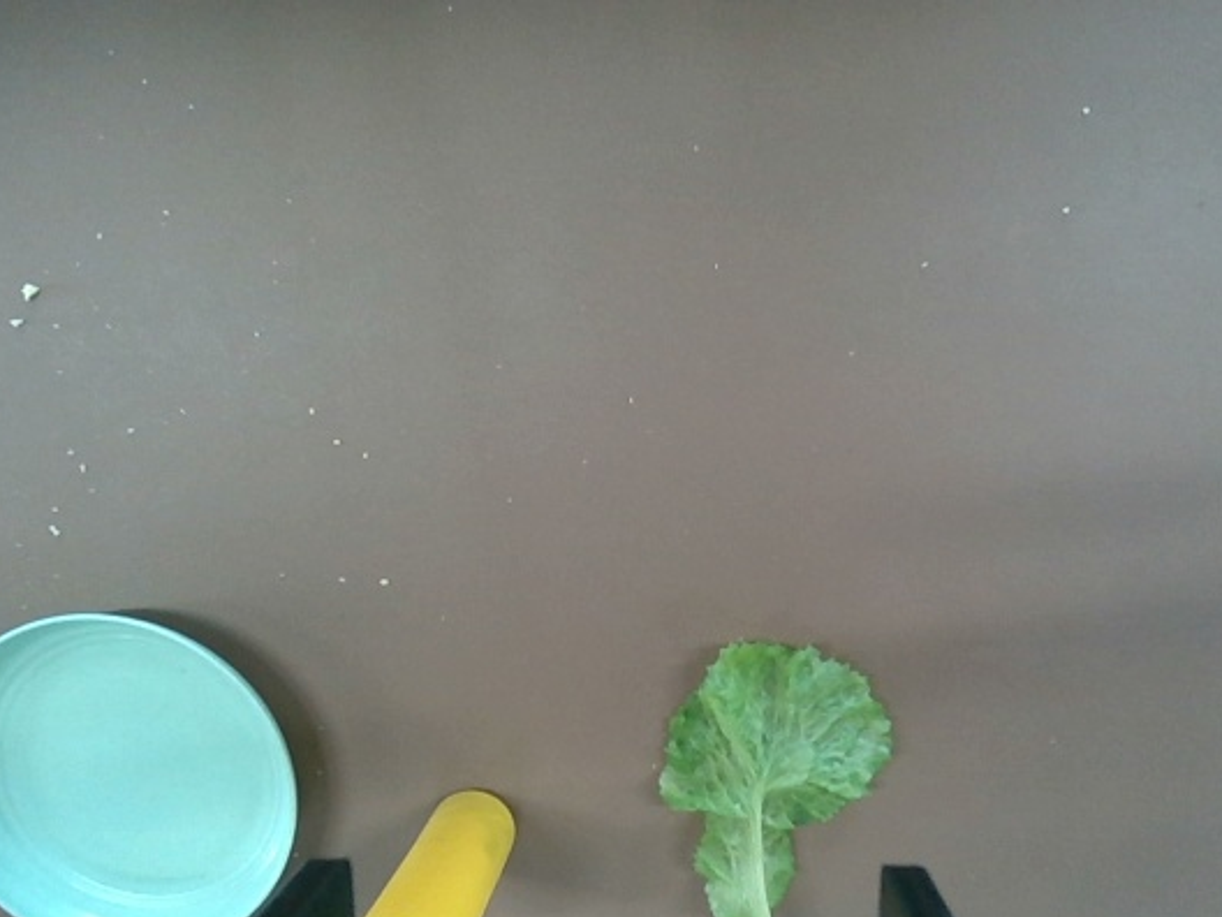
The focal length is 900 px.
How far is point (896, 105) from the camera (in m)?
0.42
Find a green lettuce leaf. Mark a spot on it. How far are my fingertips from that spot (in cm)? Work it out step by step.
Where the fingertips would meet: at (625, 886), depth ≈ 16.4 cm
Green lettuce leaf: at (778, 739), depth ≈ 47.1 cm
Forward = object depth − fingertip depth = 47.1 − 16.4 = 30.7 cm
Right of the fingertips ≈ 6.0 cm
Down from the fingertips ≈ 3.5 cm
Distance = √(forward² + right² + down²) = √(30.7² + 6.0² + 3.5²) = 31.5 cm
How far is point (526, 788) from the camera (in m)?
0.50
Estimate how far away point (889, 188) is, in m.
0.43
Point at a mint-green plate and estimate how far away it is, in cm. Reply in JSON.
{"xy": [119, 797], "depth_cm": 50.0}
